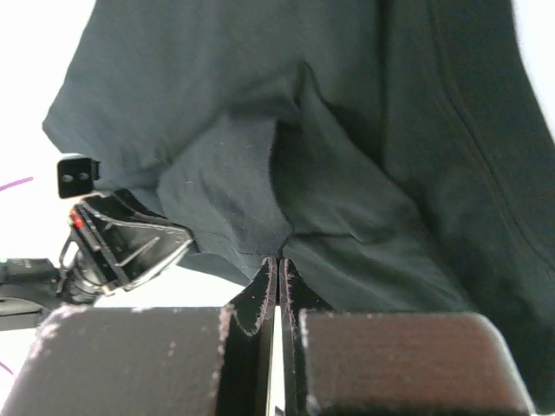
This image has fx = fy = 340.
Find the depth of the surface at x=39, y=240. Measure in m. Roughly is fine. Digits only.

0.73

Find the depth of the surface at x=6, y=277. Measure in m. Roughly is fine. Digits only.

0.33

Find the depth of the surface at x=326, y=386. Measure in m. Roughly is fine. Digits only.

0.04

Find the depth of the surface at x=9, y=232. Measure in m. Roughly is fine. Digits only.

0.69

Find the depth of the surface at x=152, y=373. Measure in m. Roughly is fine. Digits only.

0.04

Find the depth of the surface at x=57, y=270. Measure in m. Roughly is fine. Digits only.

0.35

